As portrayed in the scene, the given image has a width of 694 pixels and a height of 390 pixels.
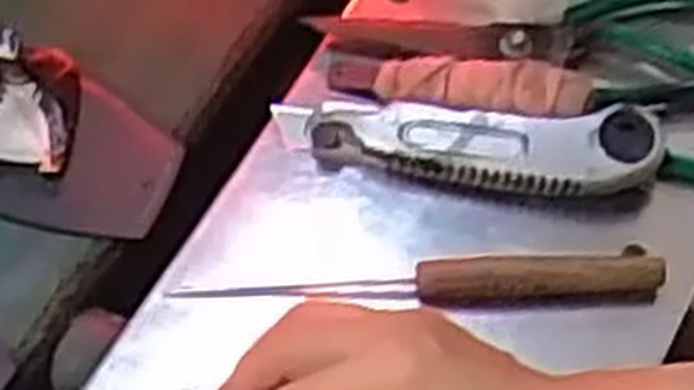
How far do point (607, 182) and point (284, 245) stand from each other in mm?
138

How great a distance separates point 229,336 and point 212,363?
0.044ft

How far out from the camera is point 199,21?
66.5cm

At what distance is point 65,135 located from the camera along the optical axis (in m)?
0.609

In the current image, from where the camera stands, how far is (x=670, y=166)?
58.1cm

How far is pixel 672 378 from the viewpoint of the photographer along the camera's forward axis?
1.587ft

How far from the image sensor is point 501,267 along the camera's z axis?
545 mm

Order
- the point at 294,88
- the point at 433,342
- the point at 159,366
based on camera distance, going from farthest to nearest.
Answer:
1. the point at 294,88
2. the point at 159,366
3. the point at 433,342

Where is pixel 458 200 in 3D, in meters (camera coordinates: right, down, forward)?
(0.048, 0.003, 0.574)

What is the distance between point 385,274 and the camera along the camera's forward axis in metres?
0.563

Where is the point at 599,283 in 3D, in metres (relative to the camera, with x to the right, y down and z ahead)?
(0.103, 0.036, 0.547)

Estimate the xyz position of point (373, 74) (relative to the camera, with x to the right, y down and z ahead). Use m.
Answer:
(0.012, -0.054, 0.604)

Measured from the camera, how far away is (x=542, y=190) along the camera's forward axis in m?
0.566

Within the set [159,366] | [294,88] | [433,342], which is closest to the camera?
[433,342]

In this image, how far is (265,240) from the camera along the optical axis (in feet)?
1.865

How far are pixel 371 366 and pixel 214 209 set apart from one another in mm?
136

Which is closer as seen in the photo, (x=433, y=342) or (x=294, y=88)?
(x=433, y=342)

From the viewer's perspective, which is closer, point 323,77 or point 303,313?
point 303,313

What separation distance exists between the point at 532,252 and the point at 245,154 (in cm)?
13.3

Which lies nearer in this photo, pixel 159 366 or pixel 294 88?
pixel 159 366

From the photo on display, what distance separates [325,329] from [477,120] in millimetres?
129

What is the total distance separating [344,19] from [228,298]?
15.1 centimetres

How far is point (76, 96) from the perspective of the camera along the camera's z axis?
62.0cm
